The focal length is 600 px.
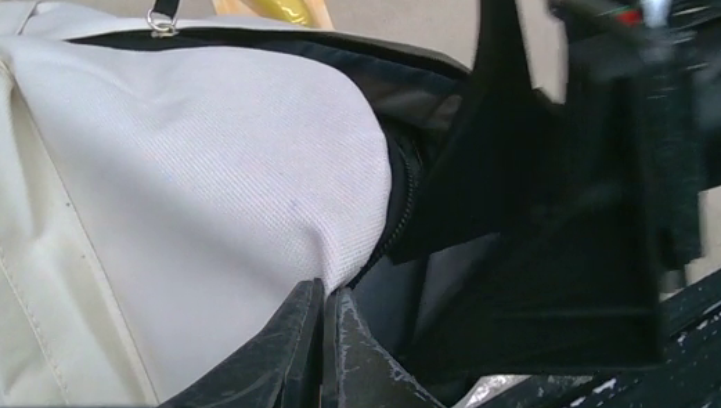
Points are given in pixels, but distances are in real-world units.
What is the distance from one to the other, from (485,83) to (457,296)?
0.068 meters

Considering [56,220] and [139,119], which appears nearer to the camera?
[139,119]

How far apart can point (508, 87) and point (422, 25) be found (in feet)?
0.863

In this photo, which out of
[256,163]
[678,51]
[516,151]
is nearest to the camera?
[678,51]

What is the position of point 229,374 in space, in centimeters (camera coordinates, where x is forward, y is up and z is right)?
(8.8, -2.5, -1.9)

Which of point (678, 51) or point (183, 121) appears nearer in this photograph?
point (678, 51)

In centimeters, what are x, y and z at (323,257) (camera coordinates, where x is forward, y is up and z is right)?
(15.6, -1.4, -1.0)

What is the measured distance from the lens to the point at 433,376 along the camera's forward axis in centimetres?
20.1

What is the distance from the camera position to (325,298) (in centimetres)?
13.4

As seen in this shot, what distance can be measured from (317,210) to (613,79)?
0.081 m

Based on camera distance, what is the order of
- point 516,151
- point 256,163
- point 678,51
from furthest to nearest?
point 516,151
point 256,163
point 678,51

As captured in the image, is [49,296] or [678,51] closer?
[678,51]

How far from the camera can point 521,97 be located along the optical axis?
0.625 ft

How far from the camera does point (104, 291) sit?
0.666 feet

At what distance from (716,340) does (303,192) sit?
1.297ft

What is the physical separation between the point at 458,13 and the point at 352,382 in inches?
15.78

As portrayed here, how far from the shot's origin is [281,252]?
6.41 inches

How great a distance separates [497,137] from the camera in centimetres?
19.1

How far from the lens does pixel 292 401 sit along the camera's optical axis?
8.1 cm

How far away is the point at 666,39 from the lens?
0.467ft

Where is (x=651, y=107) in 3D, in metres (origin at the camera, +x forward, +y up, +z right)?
(0.142, 0.023, 0.069)

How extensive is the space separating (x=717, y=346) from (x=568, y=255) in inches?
13.17

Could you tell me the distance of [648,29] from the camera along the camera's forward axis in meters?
0.147
